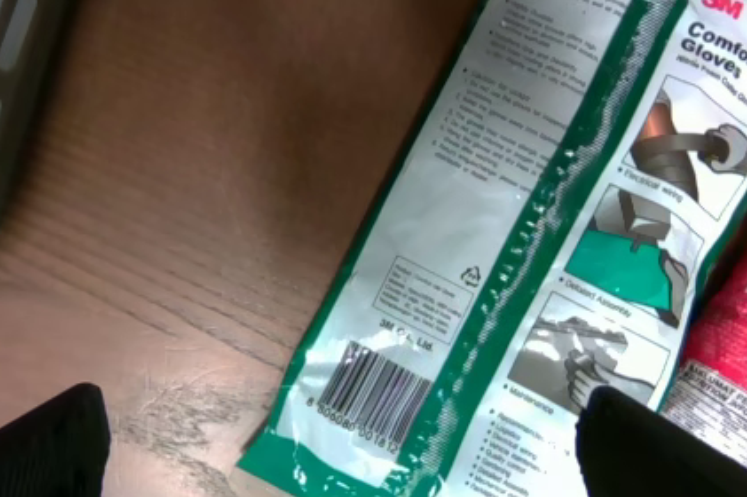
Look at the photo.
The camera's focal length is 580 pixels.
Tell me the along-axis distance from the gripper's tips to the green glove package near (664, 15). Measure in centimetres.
around 16.4 centimetres
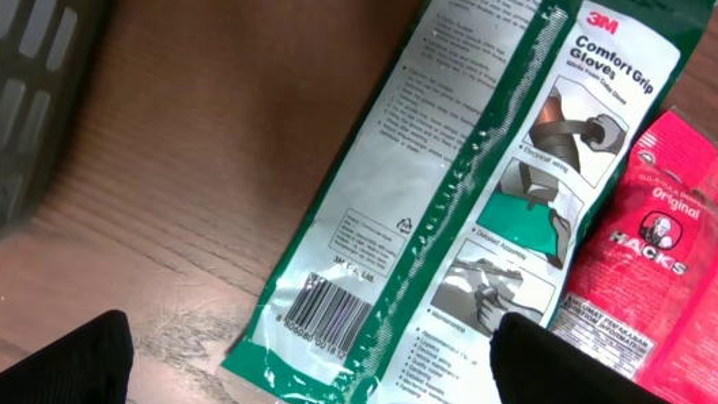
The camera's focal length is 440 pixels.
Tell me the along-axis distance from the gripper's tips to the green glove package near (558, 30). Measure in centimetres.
around 16.4 centimetres
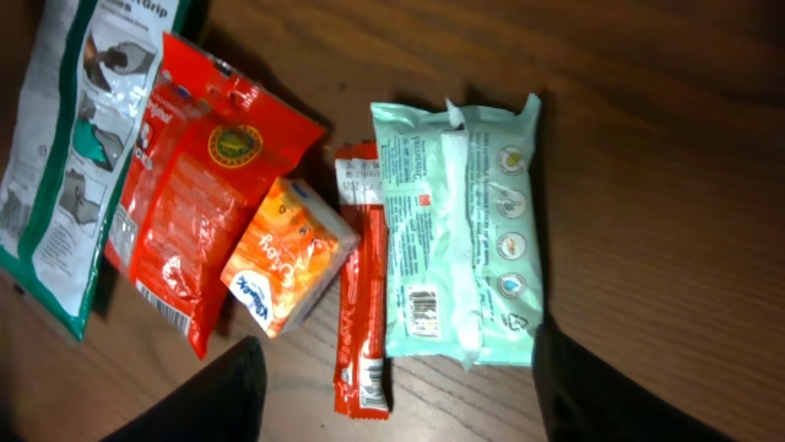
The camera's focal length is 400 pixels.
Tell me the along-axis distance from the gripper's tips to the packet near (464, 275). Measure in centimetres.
around 8.9 centimetres
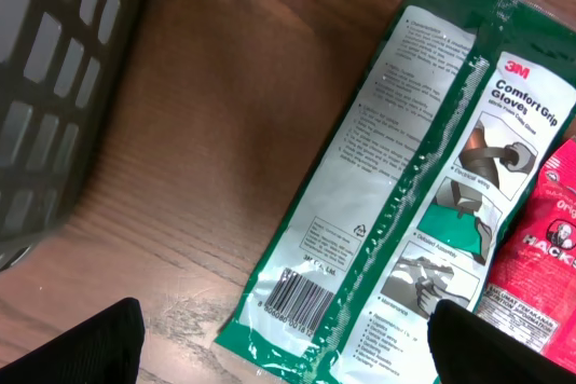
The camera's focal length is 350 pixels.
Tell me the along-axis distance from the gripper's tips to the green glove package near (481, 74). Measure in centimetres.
around 16.4 centimetres
